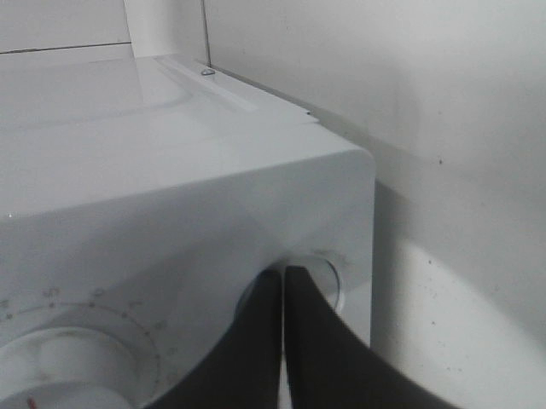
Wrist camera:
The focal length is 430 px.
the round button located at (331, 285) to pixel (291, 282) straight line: 2 centimeters
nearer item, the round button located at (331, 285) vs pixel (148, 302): pixel (148, 302)
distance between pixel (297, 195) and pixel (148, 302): 5 centimeters
